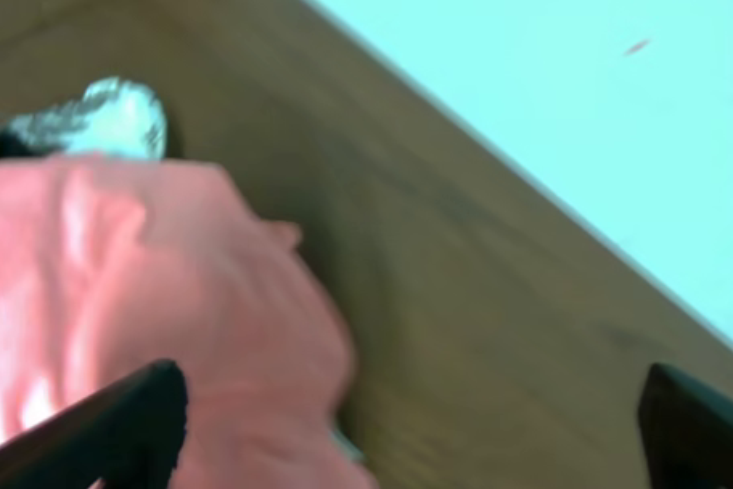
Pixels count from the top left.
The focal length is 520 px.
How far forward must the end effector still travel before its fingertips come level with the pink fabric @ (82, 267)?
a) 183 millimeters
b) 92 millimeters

b

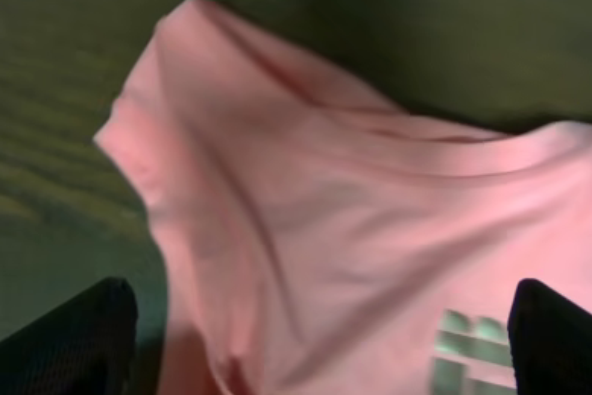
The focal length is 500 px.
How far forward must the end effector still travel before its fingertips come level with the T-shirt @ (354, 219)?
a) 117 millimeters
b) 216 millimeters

a

